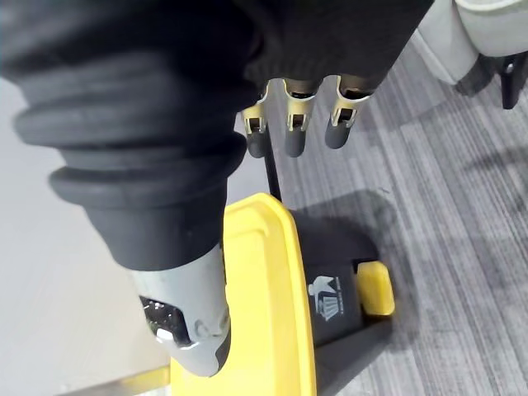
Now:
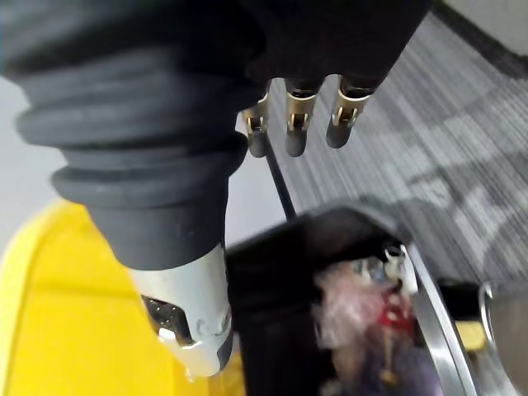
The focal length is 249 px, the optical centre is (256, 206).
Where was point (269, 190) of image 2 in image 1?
[256, 172]
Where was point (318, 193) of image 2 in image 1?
[297, 178]
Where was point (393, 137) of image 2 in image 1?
[358, 136]
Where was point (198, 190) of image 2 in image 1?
on the gripper
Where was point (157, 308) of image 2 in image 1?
on the gripper
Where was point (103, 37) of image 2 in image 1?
on the gripper
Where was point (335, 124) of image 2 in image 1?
on the gripper
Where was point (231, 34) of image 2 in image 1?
on the gripper
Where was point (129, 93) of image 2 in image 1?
on the gripper
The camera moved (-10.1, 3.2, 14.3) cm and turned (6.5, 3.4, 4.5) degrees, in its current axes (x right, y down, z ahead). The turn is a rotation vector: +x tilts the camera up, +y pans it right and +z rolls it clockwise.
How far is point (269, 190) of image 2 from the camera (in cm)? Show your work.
In image 1: (256, 172)
Lens distortion: small
With the camera's turn undone = (256, 172) rotated by (-6.5, -3.4, -4.5) degrees = (240, 201)
Parallax in x = 240 - 269 = -29 px
Pixels from centre = 240 - 256 = -16 px
Depth = (focal length * move right - pixels from centre * move ahead) / parallax = (249 * (-10.1) - (-16) * 14.3) / (-29) = (-2514.9 - (-228.8)) / (-29) = -2286.1 / (-29) = 78.8 cm
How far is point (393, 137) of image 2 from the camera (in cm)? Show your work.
In image 1: (358, 136)
Lens distortion: small
With the camera's turn undone = (358, 136) rotated by (-6.5, -3.4, -4.5) degrees = (334, 160)
Parallax in x = 334 - 393 = -59 px
Pixels from centre = 334 - 256 = 78 px
Depth = (focal length * move right - pixels from centre * move ahead) / parallax = (249 * (-10.1) - 78 * 14.3) / (-59) = (-2514.9 - 1115.4) / (-59) = -3630.3 / (-59) = 61.5 cm
